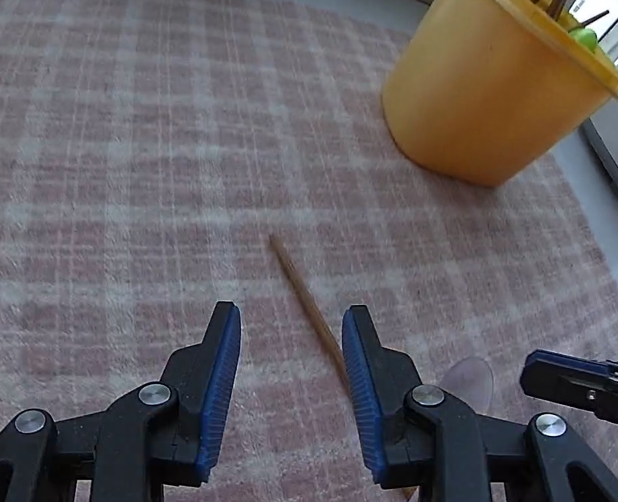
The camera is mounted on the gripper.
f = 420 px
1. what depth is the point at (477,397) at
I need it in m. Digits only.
0.216
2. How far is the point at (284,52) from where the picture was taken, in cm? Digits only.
28.7
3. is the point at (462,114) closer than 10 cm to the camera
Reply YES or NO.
NO
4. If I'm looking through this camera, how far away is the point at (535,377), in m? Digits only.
0.177
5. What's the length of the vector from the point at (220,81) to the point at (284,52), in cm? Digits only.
7.1
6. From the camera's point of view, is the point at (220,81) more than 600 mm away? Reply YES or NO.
NO
